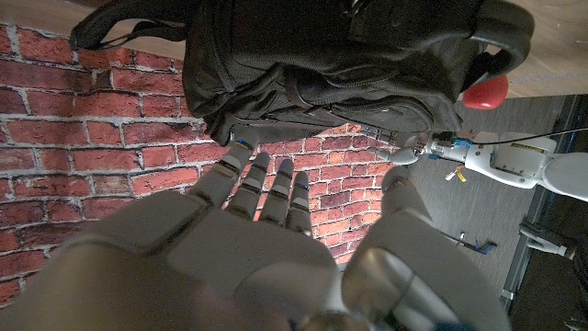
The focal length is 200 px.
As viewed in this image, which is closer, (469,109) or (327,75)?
(327,75)

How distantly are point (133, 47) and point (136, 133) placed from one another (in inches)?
8.40

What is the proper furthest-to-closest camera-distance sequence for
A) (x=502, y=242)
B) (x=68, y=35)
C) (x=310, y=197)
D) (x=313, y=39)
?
(x=502, y=242) > (x=310, y=197) > (x=68, y=35) > (x=313, y=39)

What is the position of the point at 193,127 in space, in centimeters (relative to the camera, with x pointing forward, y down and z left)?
(67.3, -13.8, 34.4)

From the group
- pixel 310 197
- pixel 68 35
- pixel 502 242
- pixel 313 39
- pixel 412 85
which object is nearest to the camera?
pixel 313 39

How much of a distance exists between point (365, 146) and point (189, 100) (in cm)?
91.4

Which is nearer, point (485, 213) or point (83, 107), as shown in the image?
point (83, 107)

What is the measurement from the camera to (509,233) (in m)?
1.58

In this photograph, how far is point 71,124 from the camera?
56.3cm

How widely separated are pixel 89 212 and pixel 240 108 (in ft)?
2.15

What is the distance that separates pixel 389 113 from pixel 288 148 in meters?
0.62

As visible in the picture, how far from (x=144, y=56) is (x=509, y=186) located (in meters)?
2.34

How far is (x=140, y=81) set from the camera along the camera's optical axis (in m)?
0.59

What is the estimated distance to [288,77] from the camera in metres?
0.22

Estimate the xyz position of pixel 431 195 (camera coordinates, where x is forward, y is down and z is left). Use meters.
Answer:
(2.050, 0.211, -1.344)

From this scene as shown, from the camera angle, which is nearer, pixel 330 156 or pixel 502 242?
pixel 330 156

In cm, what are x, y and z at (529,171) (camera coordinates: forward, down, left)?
(35.7, -0.2, -40.6)

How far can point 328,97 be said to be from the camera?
7.91 inches

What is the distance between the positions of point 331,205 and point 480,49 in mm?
875

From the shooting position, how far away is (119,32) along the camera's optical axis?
365 millimetres

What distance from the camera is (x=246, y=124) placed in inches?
14.13

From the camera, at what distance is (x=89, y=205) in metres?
0.61

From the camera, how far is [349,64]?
0.494 ft
